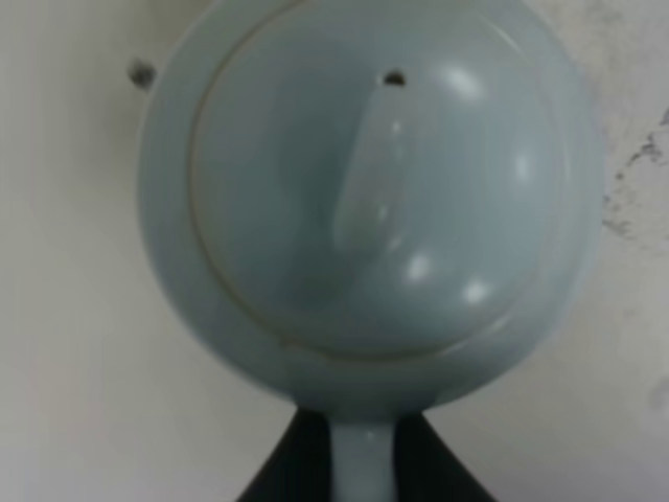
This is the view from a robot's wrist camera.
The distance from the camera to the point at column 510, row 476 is 24.0 cm.
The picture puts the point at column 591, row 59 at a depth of 20.9 cm.
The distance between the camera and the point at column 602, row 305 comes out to 22.0 cm.
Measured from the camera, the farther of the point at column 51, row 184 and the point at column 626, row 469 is the point at column 51, row 184.
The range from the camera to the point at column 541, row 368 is 23.0 cm.
